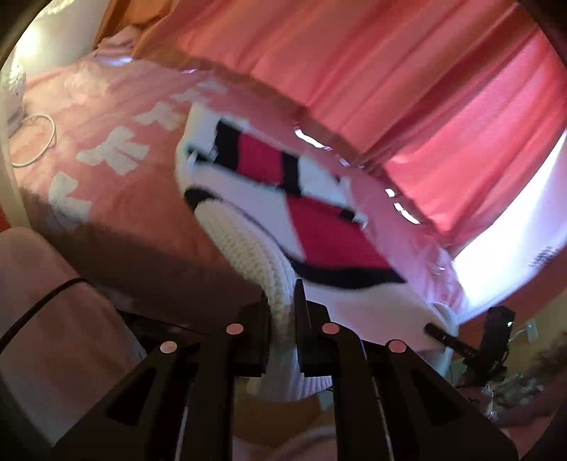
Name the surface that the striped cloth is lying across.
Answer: A pink cover with pale bow-like shapes
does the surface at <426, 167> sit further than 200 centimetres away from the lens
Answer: no
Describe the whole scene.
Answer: A black gripper in the foreground is at one end of a white cloth with dark red and black bands, which is stretched out over a pink patterned cover. Another dark gripper is near the cloth's corner on the right. Reddish-pink drapery hangs along the upper right.
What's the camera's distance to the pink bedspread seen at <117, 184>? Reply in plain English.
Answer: By my estimate, the pink bedspread seen at <117, 184> is 21.7 centimetres from the camera.
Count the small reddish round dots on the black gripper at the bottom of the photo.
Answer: Four
